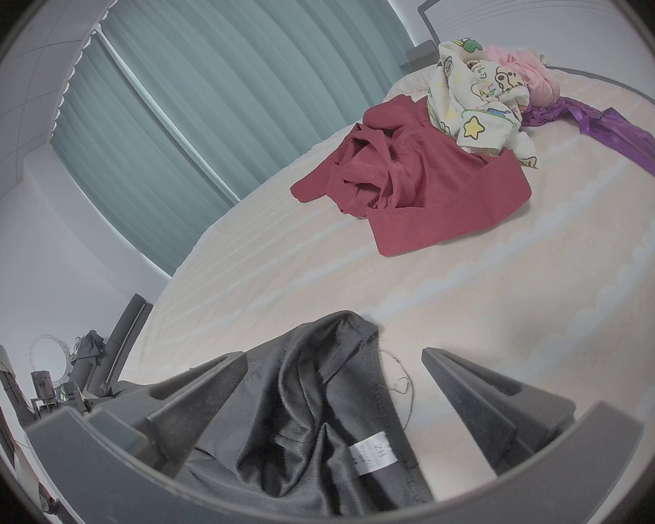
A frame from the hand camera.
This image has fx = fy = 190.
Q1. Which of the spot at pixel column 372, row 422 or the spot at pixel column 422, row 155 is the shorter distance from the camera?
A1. The spot at pixel column 372, row 422 is nearer.

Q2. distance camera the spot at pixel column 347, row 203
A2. Close to 245 mm.

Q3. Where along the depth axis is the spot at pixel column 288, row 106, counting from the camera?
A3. 1104 mm or so.

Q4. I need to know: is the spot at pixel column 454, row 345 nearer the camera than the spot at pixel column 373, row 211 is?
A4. Yes.

